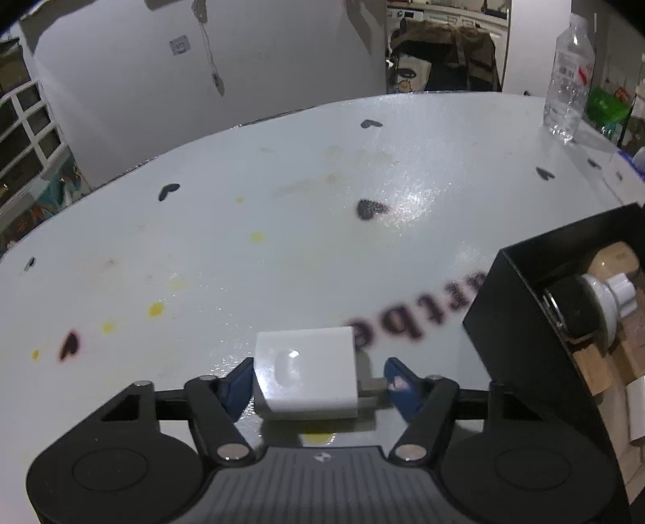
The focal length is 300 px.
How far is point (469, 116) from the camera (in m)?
0.338
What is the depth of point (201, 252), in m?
0.229
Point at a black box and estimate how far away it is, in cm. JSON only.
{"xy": [496, 306], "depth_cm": 13.2}
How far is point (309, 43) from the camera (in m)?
0.696
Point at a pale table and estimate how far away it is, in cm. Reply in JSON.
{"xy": [281, 250], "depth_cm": 22.0}
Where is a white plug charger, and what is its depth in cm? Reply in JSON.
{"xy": [306, 375], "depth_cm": 13.8}
